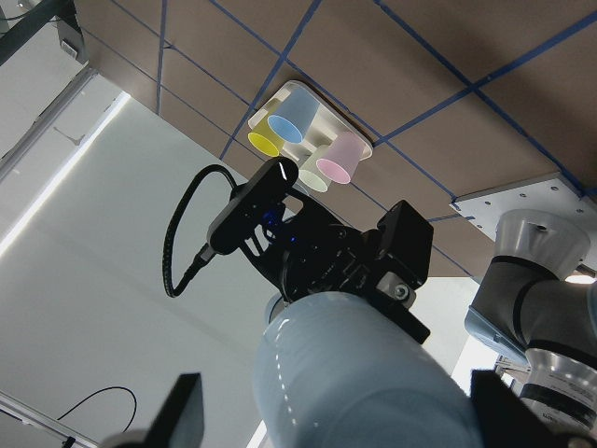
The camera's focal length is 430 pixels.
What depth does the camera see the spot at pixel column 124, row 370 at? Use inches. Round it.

88 in

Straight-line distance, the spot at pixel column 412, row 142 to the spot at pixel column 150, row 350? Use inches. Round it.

78 in

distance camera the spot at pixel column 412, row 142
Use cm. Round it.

78 cm

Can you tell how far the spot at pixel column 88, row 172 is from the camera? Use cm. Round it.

230 cm

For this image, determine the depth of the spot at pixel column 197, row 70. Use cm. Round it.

97 cm

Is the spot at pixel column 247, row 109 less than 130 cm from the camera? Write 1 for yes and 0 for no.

1

